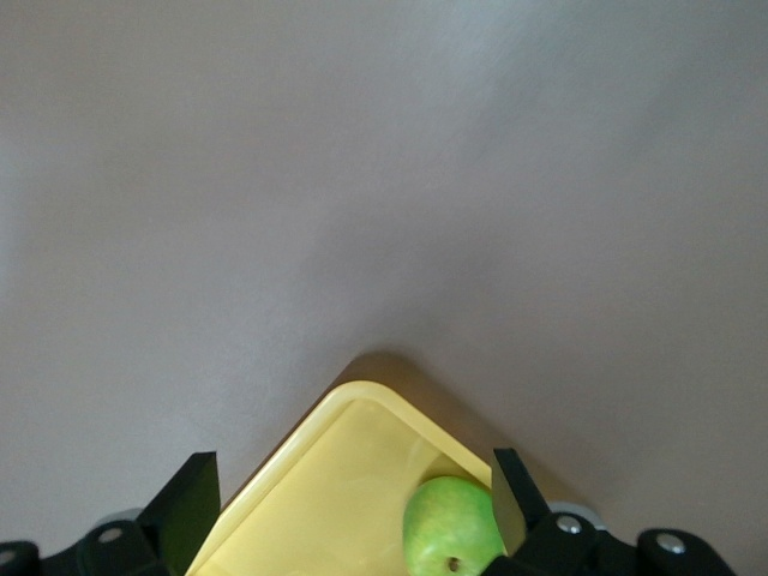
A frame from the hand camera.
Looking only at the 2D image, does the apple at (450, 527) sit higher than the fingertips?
no

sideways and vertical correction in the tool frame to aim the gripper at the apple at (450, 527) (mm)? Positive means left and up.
[-58, -128]

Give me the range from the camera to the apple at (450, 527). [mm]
328

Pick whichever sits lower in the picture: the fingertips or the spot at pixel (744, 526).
the spot at pixel (744, 526)

